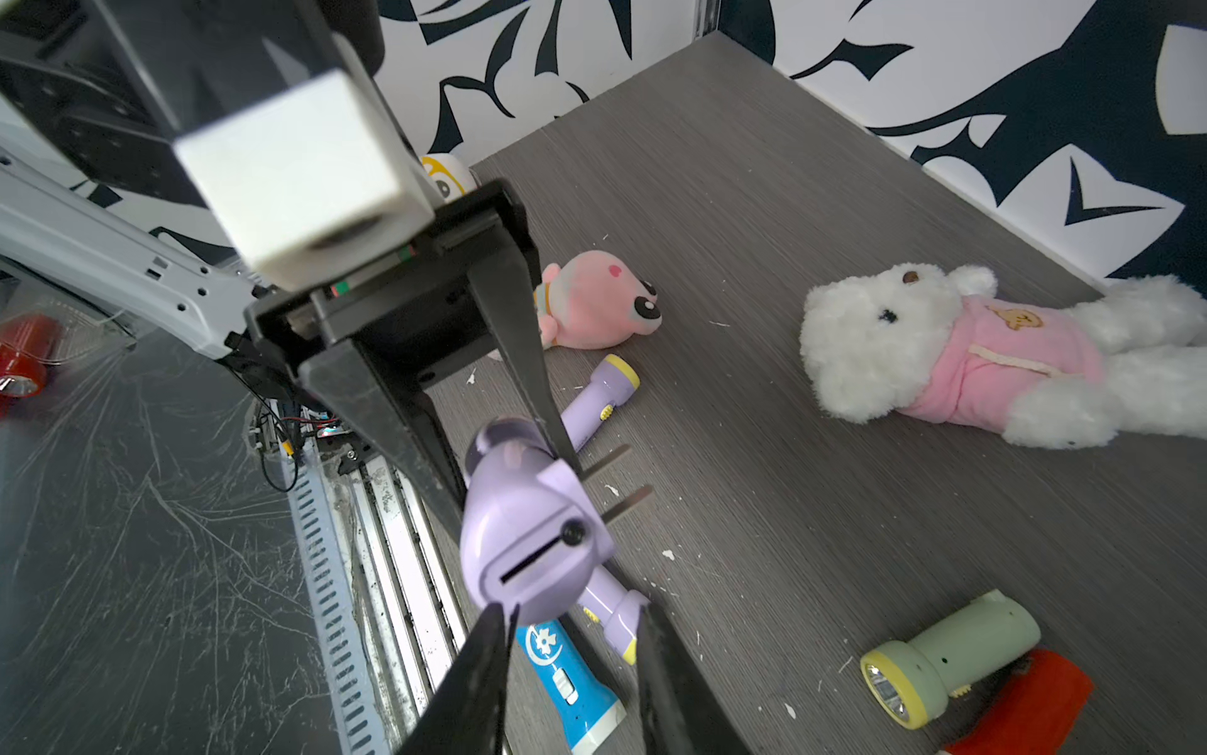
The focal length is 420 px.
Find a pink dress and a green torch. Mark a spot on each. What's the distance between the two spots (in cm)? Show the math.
Pink dress: pixel (1012, 344), depth: about 32.3 cm
Green torch: pixel (920, 672), depth: about 29.1 cm
Offset across the image: about 23.4 cm
Depth offset = 32.3 - 29.1 = 3.2 cm
Total distance = sqrt(offset across the image^2 + depth offset^2) = sqrt(23.4^2 + 3.2^2) = 23.6 cm
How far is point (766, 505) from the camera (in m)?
0.392
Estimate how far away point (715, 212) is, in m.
0.549
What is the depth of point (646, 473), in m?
0.420
